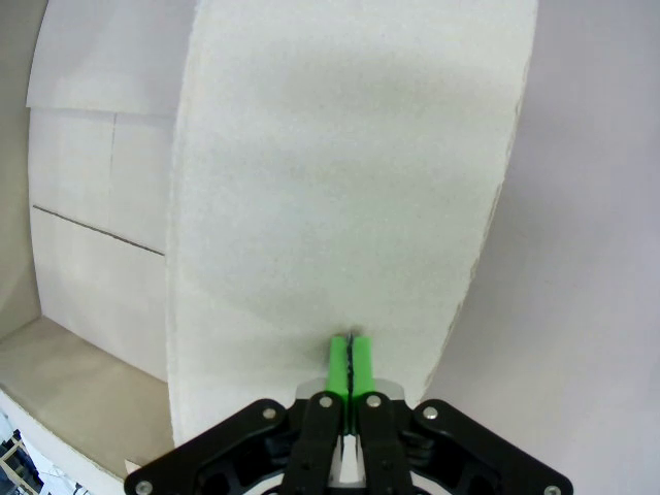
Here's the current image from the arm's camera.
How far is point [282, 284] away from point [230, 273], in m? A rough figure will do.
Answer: 0.02 m
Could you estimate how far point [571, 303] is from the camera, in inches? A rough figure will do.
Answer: 8 in
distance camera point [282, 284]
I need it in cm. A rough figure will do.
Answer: 13 cm
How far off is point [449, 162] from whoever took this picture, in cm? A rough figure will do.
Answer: 11 cm
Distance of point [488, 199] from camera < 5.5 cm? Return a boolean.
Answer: false
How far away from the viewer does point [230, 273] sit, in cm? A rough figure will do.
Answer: 12 cm
